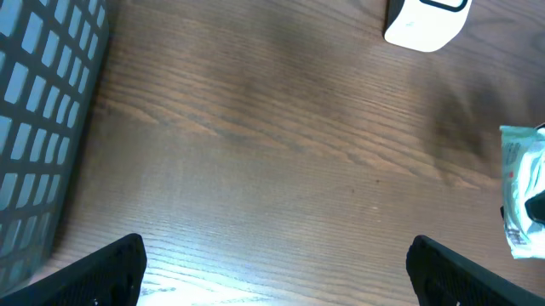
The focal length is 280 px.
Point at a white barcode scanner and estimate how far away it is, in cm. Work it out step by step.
Pixel: (427, 21)
Opposite edges: (387, 25), (462, 25)
Size in the image = 462 - 387 = 75 px
Real size ≈ 9.4 cm
Distance from the camera = focal length · real size / size in the image = 280 · 9.4 / 75 = 35.1 cm
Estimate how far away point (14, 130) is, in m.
0.187
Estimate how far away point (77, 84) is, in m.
0.262
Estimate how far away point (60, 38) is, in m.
0.217
